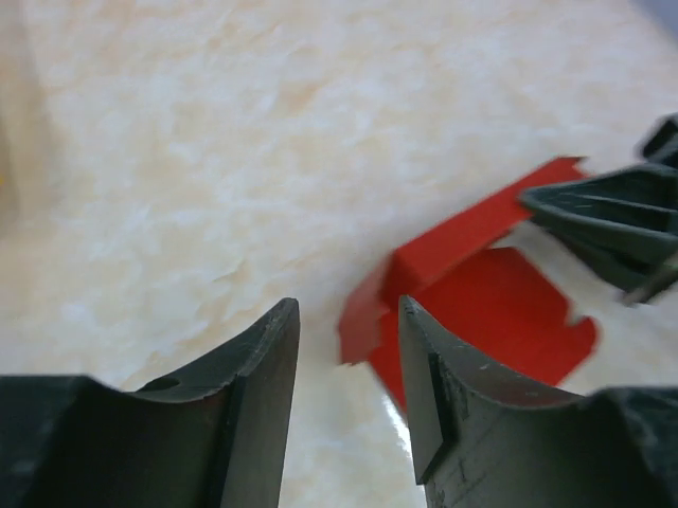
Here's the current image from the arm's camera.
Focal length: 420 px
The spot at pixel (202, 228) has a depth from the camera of 29 cm.
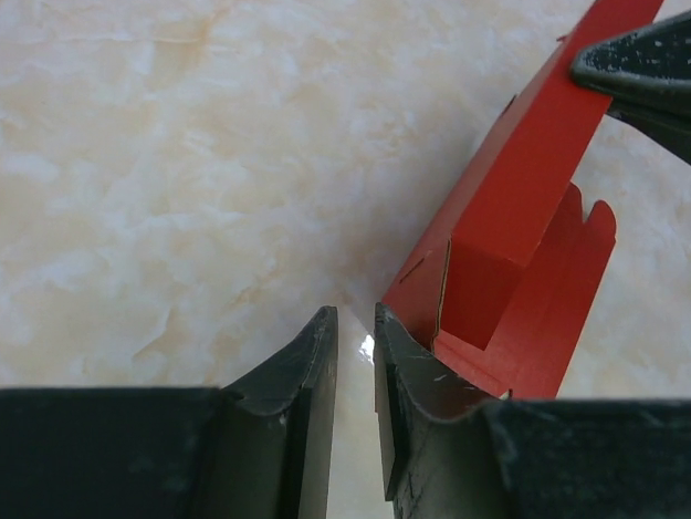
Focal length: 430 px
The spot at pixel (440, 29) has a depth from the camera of 32 cm.
